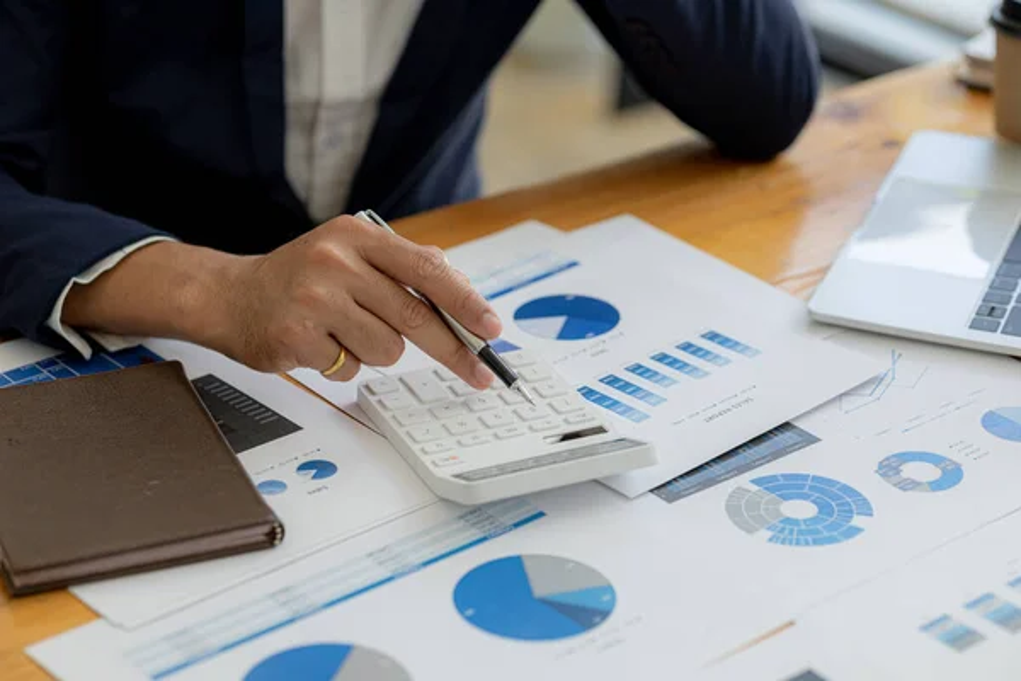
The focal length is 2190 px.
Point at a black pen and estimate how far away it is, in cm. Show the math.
Location: (465, 332)
Endpoints: (359, 211), (531, 404)
Size in the image = sqrt((531 - 359)^2 + (404 - 211)^2) = 259 px
Actual size ≈ 14.0 cm
Depth = focal length * actual size / size in the image = 2190 * 14.0 / 259 = 118.4 cm
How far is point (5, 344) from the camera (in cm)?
129.3
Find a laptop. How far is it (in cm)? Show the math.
Location: (936, 249)
Endpoints: (889, 332), (999, 140)
Size in the image = sqrt((999 - 889)^2 + (332 - 140)^2) = 221 px
Actual size ≈ 14.0 cm
Depth = focal length * actual size / size in the image = 2190 * 14.0 / 221 = 138.7 cm
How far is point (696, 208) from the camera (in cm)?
148.2
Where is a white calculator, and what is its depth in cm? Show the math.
Location: (497, 433)
Endpoints: (358, 402), (654, 457)
Size in the image = sqrt((654 - 358)^2 + (457 - 402)^2) = 301 px
Actual size ≈ 15.9 cm
Depth = focal length * actual size / size in the image = 2190 * 15.9 / 301 = 115.7 cm
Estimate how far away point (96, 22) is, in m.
1.453
